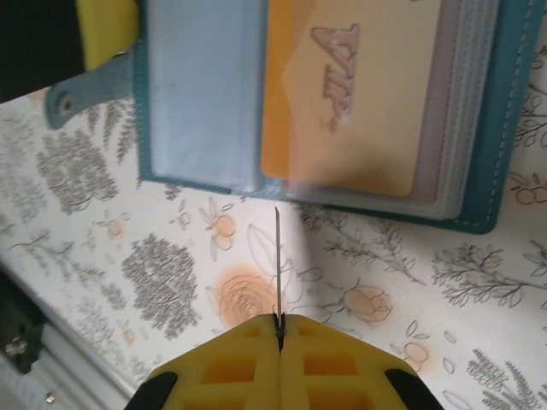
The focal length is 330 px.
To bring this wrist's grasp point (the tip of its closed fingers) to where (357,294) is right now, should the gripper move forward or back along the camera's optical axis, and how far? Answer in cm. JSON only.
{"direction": "forward", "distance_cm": 4.4}

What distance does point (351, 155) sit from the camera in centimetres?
11.1

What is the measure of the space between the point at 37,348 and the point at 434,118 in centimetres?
32.8

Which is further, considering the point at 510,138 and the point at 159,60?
the point at 159,60

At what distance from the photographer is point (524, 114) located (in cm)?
10.1

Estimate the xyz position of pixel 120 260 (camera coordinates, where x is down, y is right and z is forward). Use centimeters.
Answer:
(3.4, -9.5, 20.2)

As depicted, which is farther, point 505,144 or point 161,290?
point 161,290

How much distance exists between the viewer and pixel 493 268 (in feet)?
0.371

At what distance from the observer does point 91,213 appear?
0.675ft

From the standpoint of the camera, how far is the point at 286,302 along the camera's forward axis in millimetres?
154

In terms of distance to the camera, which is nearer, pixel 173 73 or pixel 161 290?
pixel 173 73

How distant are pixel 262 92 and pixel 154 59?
6.3 centimetres

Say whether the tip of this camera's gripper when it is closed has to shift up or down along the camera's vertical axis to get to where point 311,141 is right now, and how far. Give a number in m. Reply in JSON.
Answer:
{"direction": "up", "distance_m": 0.058}

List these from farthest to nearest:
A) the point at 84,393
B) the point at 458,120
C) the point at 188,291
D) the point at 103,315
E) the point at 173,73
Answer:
the point at 84,393, the point at 103,315, the point at 188,291, the point at 173,73, the point at 458,120

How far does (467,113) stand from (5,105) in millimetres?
273

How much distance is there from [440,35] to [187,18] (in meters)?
0.104

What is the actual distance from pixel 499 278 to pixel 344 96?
81mm

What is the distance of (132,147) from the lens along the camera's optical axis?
7.01 inches

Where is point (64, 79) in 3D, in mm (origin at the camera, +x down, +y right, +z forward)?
(-49, -82, 128)

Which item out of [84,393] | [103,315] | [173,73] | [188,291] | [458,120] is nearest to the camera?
[458,120]

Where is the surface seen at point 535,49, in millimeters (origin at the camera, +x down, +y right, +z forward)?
(-45, 76, 96)

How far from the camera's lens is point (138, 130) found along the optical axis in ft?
0.568

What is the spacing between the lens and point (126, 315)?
21.1 cm

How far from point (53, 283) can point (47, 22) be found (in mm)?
195

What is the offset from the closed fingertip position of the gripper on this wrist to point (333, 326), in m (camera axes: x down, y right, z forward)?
(0.018, 0.024, 0.052)

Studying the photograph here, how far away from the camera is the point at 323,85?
0.361 ft

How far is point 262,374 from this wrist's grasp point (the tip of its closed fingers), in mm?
32
